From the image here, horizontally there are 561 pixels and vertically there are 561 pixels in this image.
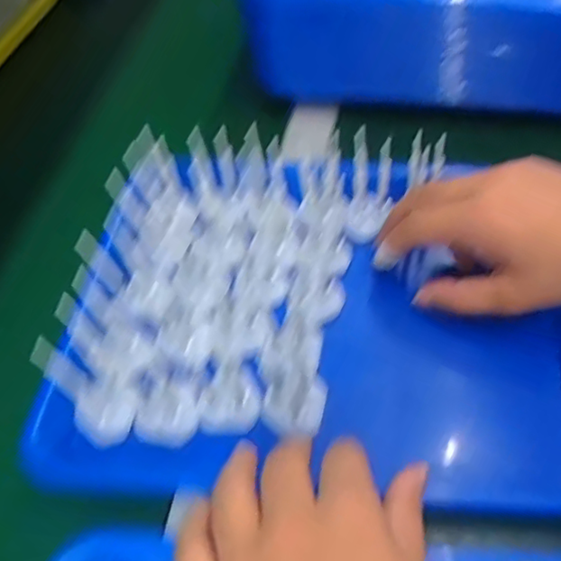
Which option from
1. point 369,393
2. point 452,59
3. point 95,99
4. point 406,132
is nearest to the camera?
point 369,393

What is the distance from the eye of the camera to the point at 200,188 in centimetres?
43.5

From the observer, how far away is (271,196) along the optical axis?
1.410 feet

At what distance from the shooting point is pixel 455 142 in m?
0.53

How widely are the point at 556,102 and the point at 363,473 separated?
1.180 feet

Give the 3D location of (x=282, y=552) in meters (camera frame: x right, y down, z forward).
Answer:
(0.001, 0.103, 0.238)

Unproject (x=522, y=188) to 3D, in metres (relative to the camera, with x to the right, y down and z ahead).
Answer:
(0.139, -0.053, 0.340)

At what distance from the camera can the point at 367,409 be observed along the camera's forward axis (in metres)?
0.37

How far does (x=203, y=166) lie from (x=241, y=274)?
8.1 centimetres

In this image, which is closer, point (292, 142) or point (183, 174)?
point (183, 174)

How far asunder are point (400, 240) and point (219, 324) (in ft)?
0.42

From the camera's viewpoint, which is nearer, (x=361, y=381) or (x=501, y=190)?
(x=501, y=190)

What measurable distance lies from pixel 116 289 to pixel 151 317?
0.095ft

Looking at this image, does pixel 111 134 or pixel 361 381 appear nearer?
pixel 361 381

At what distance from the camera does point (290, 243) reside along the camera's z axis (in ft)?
1.41

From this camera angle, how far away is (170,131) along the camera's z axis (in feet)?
2.38

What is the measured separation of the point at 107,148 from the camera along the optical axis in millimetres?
742

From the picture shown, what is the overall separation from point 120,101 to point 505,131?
0.43 metres

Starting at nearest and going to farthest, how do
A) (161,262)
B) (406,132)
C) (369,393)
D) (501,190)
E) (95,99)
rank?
(501,190) → (369,393) → (161,262) → (406,132) → (95,99)

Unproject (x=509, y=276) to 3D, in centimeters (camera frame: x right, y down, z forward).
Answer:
(13.4, -0.2, 34.9)

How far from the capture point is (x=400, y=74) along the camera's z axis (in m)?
0.49

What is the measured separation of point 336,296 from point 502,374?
12.0 cm

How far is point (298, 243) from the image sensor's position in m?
0.43
